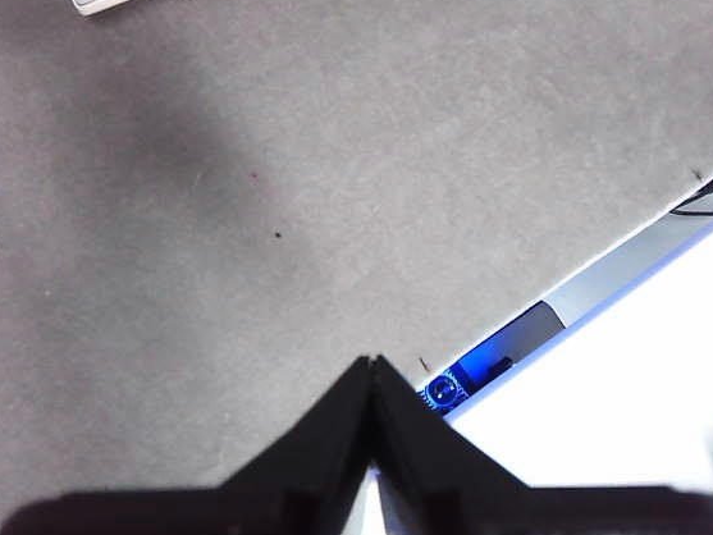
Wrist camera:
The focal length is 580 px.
Input: If you stretched a string from the surface at (122, 460) straight to the surface at (237, 303), how long would it be? Measure in m. Return JSON.
Output: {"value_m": 0.093}
Input: In this picture, how far from the camera is the grey table at (336, 143)? Measure in m. Return JSON.
Output: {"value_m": 0.335}
